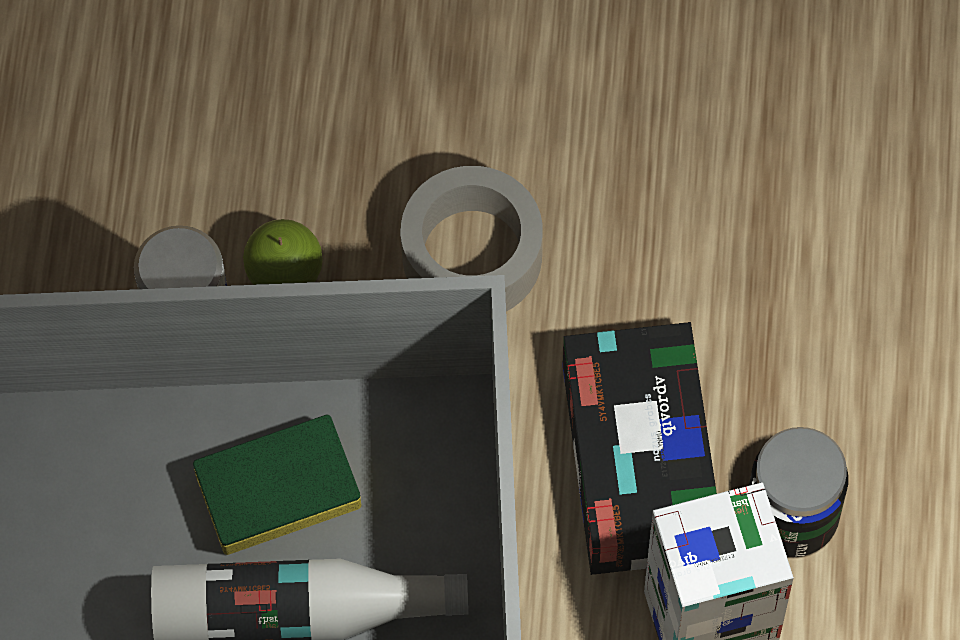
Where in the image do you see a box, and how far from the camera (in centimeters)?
(634, 435), 266.4 centimeters

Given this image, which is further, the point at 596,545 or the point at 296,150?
the point at 296,150

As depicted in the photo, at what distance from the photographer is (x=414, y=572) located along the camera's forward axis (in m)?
2.69

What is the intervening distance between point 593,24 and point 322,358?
14.73 inches

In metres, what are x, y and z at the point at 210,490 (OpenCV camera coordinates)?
(-0.202, 0.128, 2.684)

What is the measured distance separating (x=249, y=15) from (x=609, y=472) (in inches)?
19.84

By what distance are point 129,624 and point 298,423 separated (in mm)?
202

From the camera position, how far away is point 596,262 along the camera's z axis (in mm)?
2786

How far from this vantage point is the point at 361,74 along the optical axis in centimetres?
285.1

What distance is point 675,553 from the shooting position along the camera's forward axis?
2.50 metres

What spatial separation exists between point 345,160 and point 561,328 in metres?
0.22

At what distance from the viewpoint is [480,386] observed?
9.003ft

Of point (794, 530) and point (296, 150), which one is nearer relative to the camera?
point (794, 530)

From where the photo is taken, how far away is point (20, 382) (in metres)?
2.73

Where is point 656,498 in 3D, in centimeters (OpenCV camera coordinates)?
(13.0, 13.2, 264.5)

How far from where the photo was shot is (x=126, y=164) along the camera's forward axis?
9.259ft

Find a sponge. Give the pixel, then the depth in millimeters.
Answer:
[277,484], 2685 millimeters

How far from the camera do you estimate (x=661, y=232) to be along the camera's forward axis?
2.80 metres
